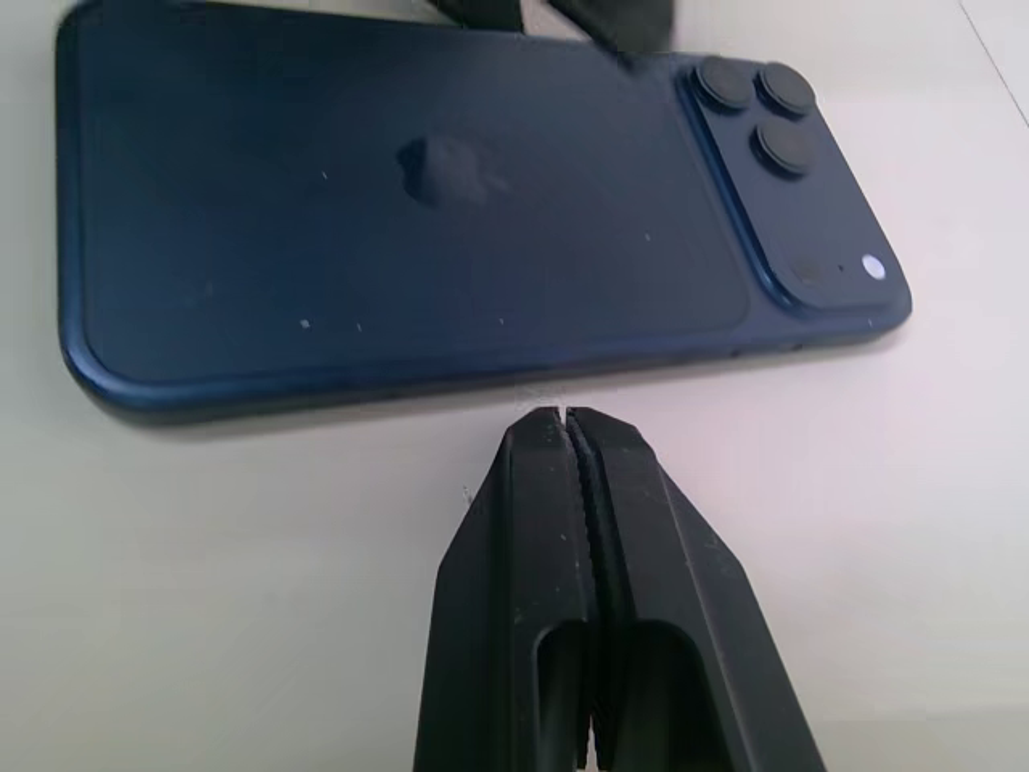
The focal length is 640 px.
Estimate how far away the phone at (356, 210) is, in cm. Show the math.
Actual span ~ 16.5 cm
Edges: (58, 210), (870, 210)
Span in pixels = 870 - 58 = 812 px
Depth = focal length * actual span / span in pixels = 640 * 16.5 / 812 = 13.0 cm
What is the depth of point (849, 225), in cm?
14.5
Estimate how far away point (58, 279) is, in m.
0.092
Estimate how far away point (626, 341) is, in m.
0.115
